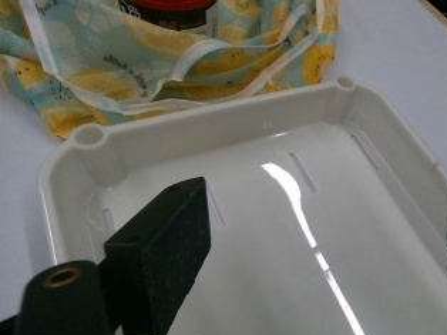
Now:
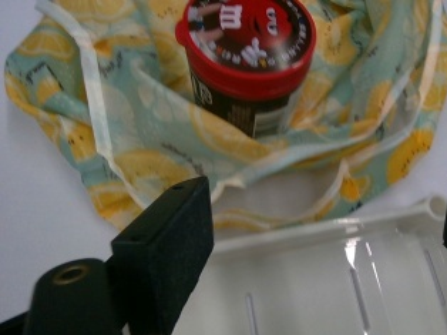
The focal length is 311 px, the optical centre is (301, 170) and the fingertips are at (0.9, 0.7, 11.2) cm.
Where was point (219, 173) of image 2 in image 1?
[158, 76]
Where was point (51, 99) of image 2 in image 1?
out of view
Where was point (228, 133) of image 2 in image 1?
[158, 29]
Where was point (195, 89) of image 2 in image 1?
[123, 9]
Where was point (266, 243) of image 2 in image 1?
[206, 116]
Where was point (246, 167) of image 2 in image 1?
[179, 60]
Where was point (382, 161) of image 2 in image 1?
[296, 68]
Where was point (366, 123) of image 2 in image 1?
[274, 33]
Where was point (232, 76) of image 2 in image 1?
out of view
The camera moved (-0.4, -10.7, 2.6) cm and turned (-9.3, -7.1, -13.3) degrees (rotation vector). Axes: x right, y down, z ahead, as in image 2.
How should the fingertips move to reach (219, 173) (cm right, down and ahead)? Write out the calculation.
In image 1: (158, 76)
Lens distortion: small
Corrected for the turn = (158, 76) rotated by (9.3, 7.1, 13.3) degrees = (225, -4)
Shift in y = -4 - 173 = -177 px
Pixels from centre = -4 - 170 = -174 px
Depth = (focal length · move down - pixels from centre · move ahead) / shift = (311 · (-10.7) - (-174) · 2.6) / (-177) = (-3327.7 - (-452.4)) / (-177) = -2875.3 / (-177) = 16.2 cm
Right of the camera = (x - centre x) · depth / focal length = (219 - 301) · 16.2 / 311 = -4.3 cm
Down from the camera = (y - centre y) · depth / focal length = (173 - 170) · 16.2 / 311 = 0.2 cm
From the fingertips = (right, down, depth) - fingertips = (-4.3, 0.2, 16.2) - (0.9, 0.7, 11.2) = (-5.2, -0.5, 5.0) cm
Between the fingers? no
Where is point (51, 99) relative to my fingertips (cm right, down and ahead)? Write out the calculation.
In image 1: out of view, so can't triangulate
Depth by eye ≈ 15.3 cm
Right of the camera = (x - centre x) · depth / focal length = (51 - 301) · 15.3 / 311 = -12.3 cm
Down from the camera = (y - centre y) · depth / focal length = (99 - 170) · 15.3 / 311 = -3.5 cm
From the fingertips = (right, down, depth) - fingertips = (-12.3, -3.5, 15.3) - (0.9, 0.7, 11.2) = (-13.2, -4.2, 4.1) cm
Between the fingers? no
